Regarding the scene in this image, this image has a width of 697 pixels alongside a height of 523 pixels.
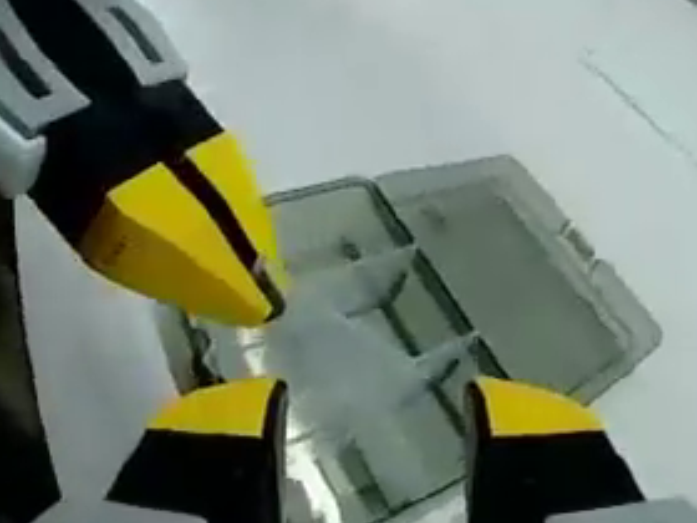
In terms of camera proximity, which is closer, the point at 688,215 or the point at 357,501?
the point at 357,501

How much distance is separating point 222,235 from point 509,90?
15.90 inches

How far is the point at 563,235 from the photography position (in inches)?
12.44

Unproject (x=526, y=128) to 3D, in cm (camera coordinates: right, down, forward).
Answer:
(15.5, -11.1, 42.7)

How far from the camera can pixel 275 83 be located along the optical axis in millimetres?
400

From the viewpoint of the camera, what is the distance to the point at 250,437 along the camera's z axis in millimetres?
89

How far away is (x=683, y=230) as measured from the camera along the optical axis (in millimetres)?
384

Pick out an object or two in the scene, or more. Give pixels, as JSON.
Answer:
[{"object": "divider", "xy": [354, 364]}]

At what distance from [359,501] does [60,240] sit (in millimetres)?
212

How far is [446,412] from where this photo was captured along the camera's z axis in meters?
0.26

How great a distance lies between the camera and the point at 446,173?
0.32 meters

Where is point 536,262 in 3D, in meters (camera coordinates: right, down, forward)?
(0.113, 0.004, 0.307)

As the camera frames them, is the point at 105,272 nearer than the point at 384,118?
Yes

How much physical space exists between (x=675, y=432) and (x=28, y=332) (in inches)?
14.47

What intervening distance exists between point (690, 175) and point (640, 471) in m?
0.33

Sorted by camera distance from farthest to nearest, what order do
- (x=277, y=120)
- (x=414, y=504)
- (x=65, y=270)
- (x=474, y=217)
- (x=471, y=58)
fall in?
(x=471, y=58)
(x=277, y=120)
(x=474, y=217)
(x=65, y=270)
(x=414, y=504)

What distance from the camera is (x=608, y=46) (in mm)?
589

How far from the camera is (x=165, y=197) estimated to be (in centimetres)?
11.5
